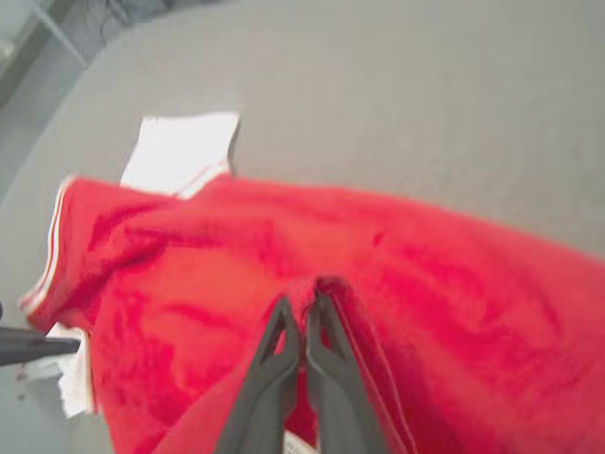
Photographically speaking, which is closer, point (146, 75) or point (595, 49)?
point (595, 49)

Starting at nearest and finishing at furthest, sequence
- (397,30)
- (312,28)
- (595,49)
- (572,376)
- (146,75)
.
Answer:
(572,376), (595,49), (397,30), (312,28), (146,75)

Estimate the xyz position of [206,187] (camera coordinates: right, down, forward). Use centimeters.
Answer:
(-8.1, -3.3, 31.2)

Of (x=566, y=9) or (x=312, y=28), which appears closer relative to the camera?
(x=566, y=9)

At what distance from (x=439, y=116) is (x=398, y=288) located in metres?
0.13

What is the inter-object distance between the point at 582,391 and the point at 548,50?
21.3 cm

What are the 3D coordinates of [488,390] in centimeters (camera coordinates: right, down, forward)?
(8.4, 7.3, 15.7)

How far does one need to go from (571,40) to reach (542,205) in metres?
0.13

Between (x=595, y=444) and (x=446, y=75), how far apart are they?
0.24 metres

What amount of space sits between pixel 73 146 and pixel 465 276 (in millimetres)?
537

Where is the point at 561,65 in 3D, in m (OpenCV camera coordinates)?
(0.160, -0.099, 0.236)

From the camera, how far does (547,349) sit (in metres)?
0.15

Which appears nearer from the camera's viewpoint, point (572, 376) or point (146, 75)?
point (572, 376)

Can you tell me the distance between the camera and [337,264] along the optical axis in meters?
0.20

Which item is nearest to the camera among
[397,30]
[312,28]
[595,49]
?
[595,49]

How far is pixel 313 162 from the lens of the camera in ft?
0.92

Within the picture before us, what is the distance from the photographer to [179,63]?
491 mm

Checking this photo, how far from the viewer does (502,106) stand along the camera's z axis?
23.5 centimetres

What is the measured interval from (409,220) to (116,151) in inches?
14.75

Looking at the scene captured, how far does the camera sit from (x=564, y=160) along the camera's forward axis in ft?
0.65

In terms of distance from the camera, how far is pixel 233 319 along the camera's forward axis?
22.2 cm

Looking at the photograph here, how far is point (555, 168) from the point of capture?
19.8 centimetres

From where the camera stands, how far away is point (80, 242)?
28.8 centimetres
